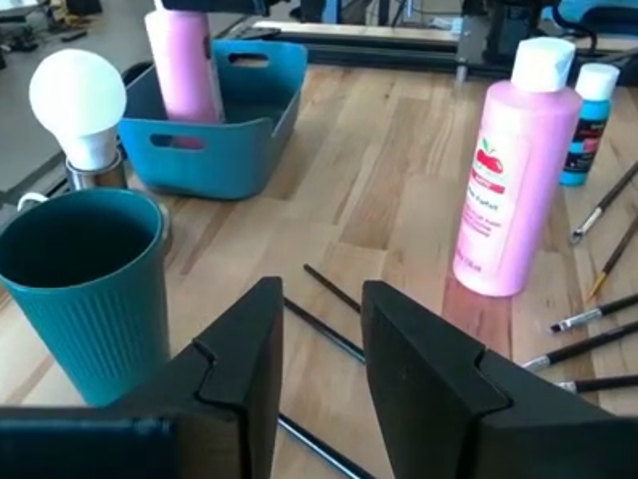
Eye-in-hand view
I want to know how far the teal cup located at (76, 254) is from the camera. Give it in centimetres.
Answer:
29.1 cm
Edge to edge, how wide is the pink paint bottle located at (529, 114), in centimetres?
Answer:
4.6 cm
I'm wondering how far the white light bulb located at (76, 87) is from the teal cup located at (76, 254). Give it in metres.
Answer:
0.104 m
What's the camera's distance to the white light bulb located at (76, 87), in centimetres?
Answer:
31.6 cm
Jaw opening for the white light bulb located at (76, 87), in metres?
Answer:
0.056 m
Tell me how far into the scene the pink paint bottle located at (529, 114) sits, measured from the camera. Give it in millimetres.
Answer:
271 mm
